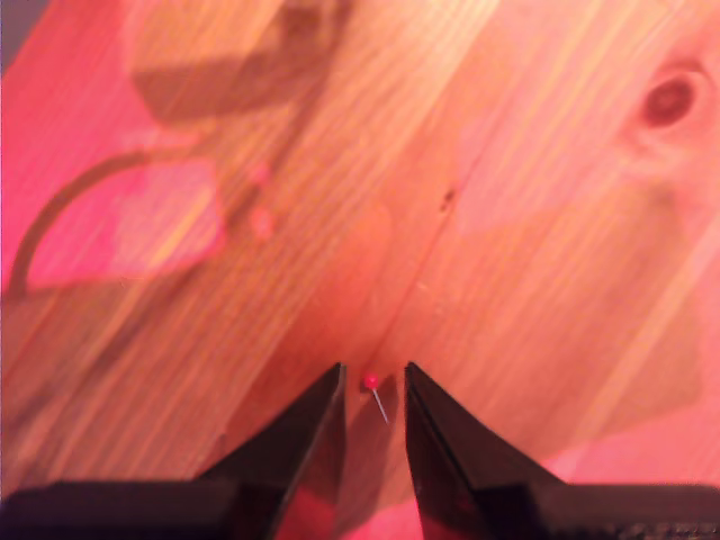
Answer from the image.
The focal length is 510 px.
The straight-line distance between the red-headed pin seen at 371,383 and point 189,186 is 0.068 meters.
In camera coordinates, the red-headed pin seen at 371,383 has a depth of 0.136 meters.
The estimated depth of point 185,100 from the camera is 0.122 meters.
